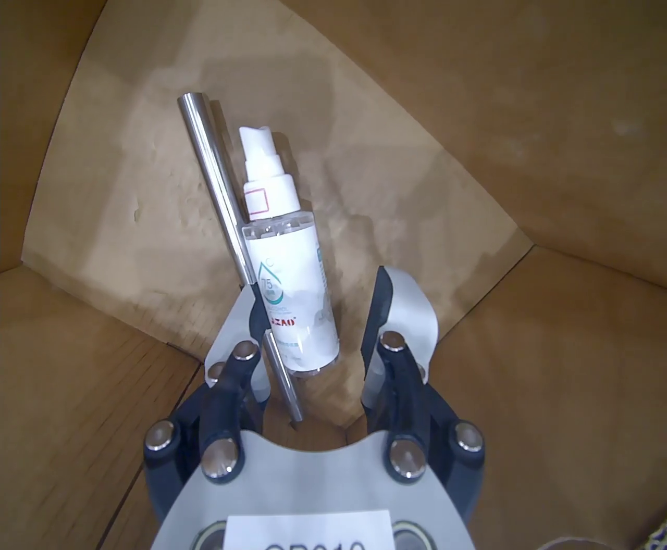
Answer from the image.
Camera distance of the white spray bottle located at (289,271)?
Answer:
Close to 13.5 cm.
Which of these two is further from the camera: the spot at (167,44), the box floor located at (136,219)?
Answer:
The box floor located at (136,219) is the farther one.
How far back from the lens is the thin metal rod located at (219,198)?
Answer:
Maybe 14.0 cm.
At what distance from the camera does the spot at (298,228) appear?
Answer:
13.1 cm.
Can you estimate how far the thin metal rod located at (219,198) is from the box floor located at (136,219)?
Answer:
Straight line: 6.4 cm.
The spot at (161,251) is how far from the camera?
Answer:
Roughly 16.8 cm.
